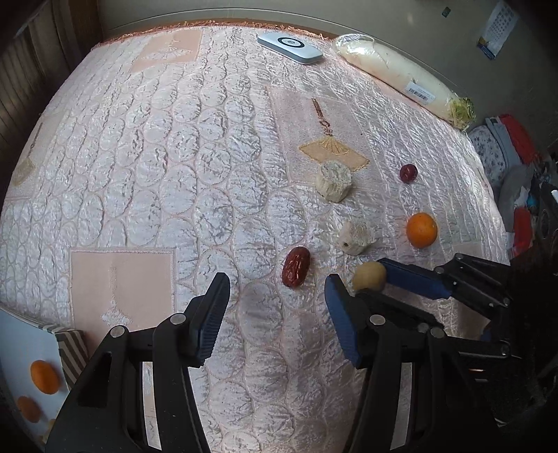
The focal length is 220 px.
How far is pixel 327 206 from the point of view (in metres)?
0.176

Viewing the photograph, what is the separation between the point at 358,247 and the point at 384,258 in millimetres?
22

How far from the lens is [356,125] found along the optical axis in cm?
22.1

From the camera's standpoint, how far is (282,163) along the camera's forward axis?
18.0cm

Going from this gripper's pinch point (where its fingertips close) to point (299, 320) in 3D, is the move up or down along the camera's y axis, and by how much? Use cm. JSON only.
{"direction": "down", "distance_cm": 3.1}

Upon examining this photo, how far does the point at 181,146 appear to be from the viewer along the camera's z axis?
16.5 cm

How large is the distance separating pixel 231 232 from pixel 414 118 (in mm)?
339

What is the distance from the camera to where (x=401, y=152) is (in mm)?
225

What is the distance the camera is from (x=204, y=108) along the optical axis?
0.604ft

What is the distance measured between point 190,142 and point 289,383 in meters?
0.210

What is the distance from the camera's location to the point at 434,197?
0.217 meters

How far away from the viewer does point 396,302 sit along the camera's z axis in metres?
0.105

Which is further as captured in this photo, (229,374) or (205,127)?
(205,127)

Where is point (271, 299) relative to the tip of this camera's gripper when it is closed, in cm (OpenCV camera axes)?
(-0.3, 1.5, 1.3)

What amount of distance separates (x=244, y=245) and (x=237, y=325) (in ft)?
0.185

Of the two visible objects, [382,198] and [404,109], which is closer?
[382,198]

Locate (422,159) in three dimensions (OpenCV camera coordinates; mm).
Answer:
(202, -94, 236)

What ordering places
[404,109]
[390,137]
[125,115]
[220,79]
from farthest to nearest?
[404,109]
[390,137]
[220,79]
[125,115]

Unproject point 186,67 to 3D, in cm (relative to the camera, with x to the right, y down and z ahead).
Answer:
(-11.5, -20.7, 20.1)

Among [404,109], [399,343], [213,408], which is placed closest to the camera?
[399,343]

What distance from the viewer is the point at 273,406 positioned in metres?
0.118

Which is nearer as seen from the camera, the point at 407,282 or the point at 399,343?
the point at 399,343

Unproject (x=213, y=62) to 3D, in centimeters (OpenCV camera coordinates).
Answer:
(-8.2, -21.8, 21.2)

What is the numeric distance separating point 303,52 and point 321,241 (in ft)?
0.905

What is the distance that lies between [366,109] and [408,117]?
0.318 ft

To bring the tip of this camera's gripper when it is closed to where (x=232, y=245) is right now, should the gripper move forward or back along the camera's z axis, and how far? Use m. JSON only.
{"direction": "forward", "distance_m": 0.019}

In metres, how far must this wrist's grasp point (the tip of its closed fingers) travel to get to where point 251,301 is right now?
0.024
